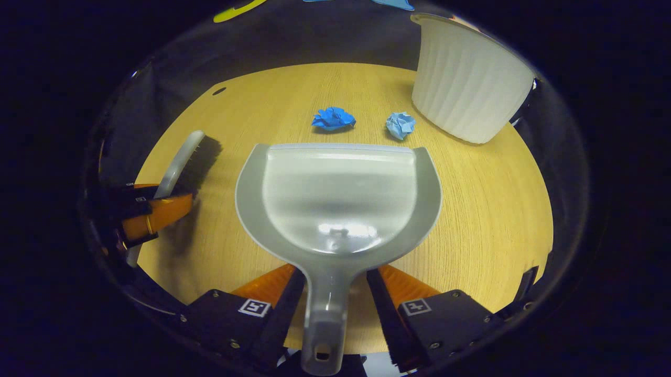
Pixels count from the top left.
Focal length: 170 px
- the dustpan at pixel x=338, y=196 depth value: 168 millimetres.
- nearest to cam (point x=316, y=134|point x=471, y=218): Point x=471, y=218.
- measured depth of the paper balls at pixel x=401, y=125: 191 millimetres.
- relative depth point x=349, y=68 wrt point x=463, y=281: 214 millimetres.
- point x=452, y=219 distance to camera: 159 millimetres.
